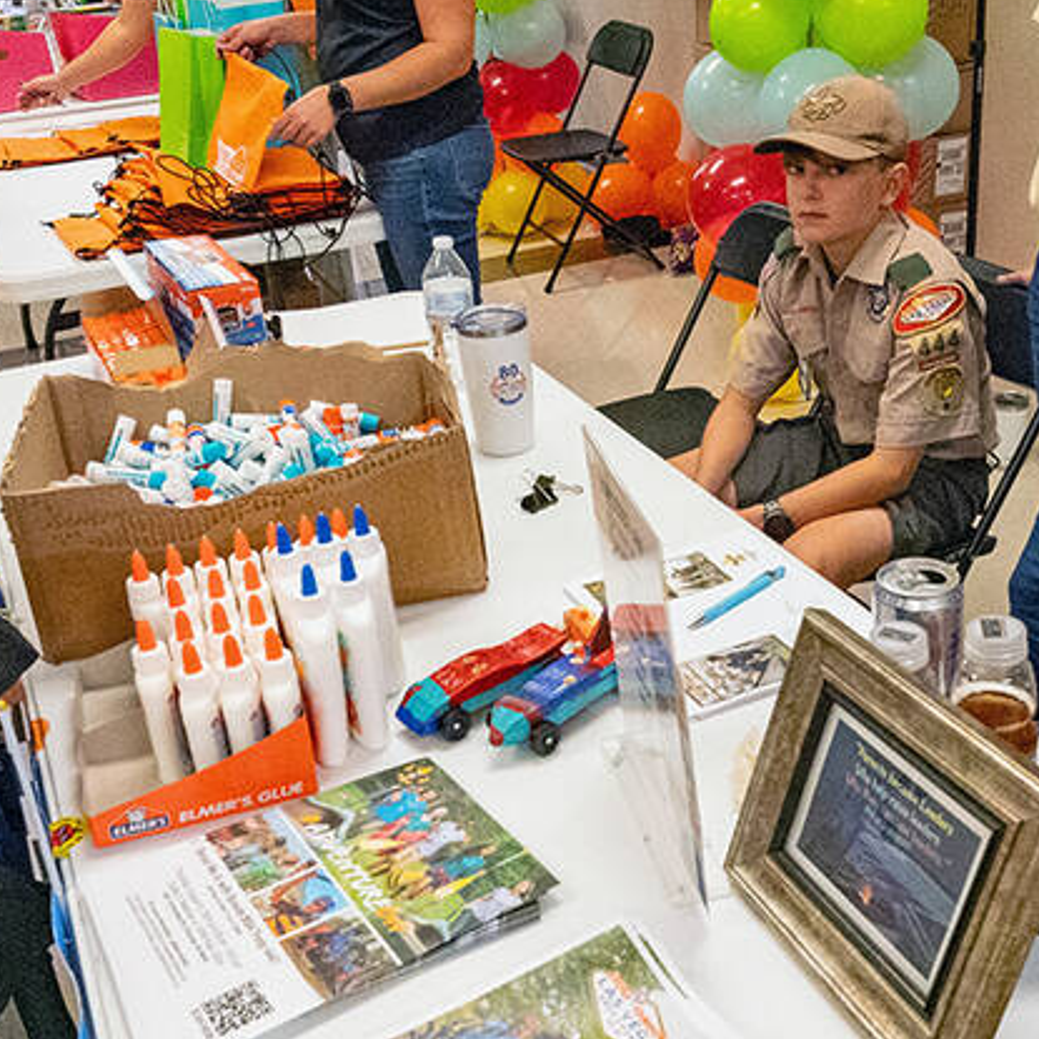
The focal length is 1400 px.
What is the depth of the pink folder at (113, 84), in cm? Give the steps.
Edges: (48, 32), (156, 33)
Physical size ≈ 32.9 cm
Size in the image = √((156 - 48)² + (33 - 32)²) = 108 px
Depth = focal length × physical size / size in the image = 1400 × 32.9 / 108 = 426.5 cm
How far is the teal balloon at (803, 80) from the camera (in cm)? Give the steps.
Edges: (754, 119), (835, 52)
Physical size ≈ 29.0 cm
Size in the image = √((835 - 754)² + (119 - 52)²) = 105 px
Depth = focal length × physical size / size in the image = 1400 × 29.0 / 105 = 386.7 cm
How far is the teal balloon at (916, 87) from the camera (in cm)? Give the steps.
Edges: (909, 51), (945, 124)
Physical size ≈ 23.3 cm
Size in the image = √((945 - 909)² + (124 - 51)²) = 81 px
Depth = focal length × physical size / size in the image = 1400 × 23.3 / 81 = 402.7 cm
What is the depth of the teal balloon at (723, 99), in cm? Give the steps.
Edges: (719, 52), (719, 147)
Physical size ≈ 28.2 cm
Size in the image = 147 - 52 = 95 px
Depth = focal length × physical size / size in the image = 1400 × 28.2 / 95 = 415.6 cm
